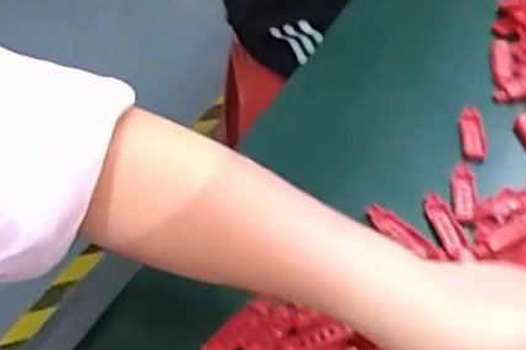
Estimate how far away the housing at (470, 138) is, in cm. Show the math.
Edge pixels: (469, 106), (475, 163)
True size ~ 4.3 cm
Apparent size = sqrt((475 - 469)**2 + (163 - 106)**2) = 57 px
Focal length ~ 740 px
Distance from the camera = focal length * true size / apparent size = 740 * 4.3 / 57 = 55.8 cm
